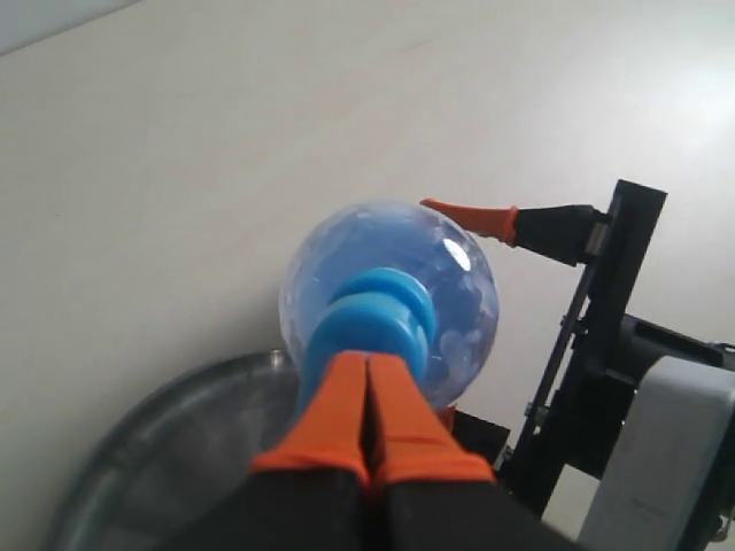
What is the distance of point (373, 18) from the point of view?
1.539ft

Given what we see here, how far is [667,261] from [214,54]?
384mm

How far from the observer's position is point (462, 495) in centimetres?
7.1

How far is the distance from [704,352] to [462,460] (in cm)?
17.5

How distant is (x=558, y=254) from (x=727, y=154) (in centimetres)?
38.8

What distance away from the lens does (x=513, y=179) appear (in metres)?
0.445

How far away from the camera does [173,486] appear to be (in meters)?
0.311

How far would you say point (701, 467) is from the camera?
161 millimetres

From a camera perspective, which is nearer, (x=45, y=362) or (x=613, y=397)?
(x=613, y=397)

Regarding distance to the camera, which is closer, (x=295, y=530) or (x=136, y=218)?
(x=295, y=530)

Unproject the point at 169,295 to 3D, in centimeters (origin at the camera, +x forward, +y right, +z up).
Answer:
(35.1, -12.1, -2.8)

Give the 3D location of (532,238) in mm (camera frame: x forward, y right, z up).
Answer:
(225, 66, 5)

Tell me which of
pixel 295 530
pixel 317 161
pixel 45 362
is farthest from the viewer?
pixel 317 161

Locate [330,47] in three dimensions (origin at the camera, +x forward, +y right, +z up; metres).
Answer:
(0.448, -0.028, 0.160)

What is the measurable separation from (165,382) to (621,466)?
251 millimetres

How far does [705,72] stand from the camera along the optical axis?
54.1 cm

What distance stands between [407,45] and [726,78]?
0.320 m

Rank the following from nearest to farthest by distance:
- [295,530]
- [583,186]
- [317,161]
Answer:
[295,530], [317,161], [583,186]

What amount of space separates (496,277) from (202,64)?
26.4 centimetres

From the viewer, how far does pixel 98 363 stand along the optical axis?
1.076ft

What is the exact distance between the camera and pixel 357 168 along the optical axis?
415mm

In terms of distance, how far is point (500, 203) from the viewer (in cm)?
43.4
